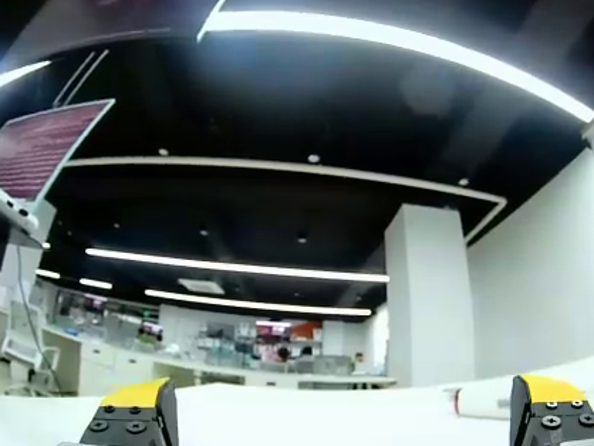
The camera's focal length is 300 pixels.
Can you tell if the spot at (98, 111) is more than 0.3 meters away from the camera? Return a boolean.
True
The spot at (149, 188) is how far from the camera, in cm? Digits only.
316.7
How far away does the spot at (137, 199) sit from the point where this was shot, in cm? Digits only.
334.8
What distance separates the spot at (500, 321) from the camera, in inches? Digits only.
106.5
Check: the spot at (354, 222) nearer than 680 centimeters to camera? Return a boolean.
True
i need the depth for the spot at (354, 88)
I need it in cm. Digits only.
208.7
